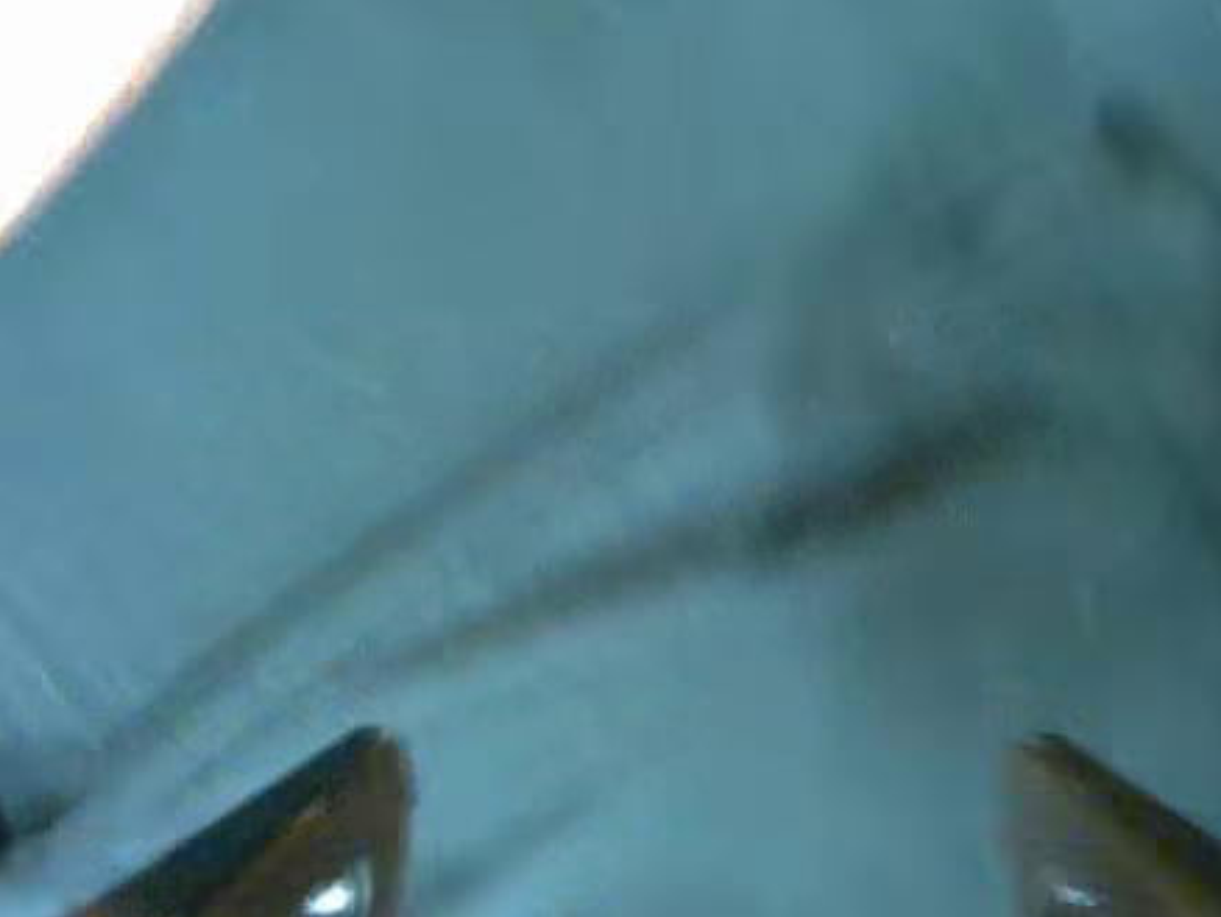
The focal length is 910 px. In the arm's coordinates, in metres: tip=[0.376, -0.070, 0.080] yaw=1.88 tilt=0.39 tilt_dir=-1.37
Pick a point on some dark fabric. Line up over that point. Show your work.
Dark fabric: pixel (659, 383)
Spot straight below the gripper: (883, 469)
Offset right in the image ≈ -0.047 m
Offset up in the image ≈ 0.011 m
Image right, in the arm's axes = (cos(yaw), sin(yaw)) = (cos(1.88), sin(1.88)) = (-0.304, 0.953)
Image up, in the arm's axes = (-sin(yaw), cos(yaw)) = (-0.953, -0.304)
Move = offset right × image right + offset up × image up = -0.047 × (-0.304, 0.953) + 0.011 × (-0.953, -0.304) = (0.004, -0.048) m
Goal = tip + move = (0.376, -0.070) + (0.004, -0.048) = (0.380, -0.118) m
Length of the move = √(0.004² + (-0.048)²) = 0.048 m
Already lined up (within 0.02 m)? 0.048 ≥ 0.02, so no
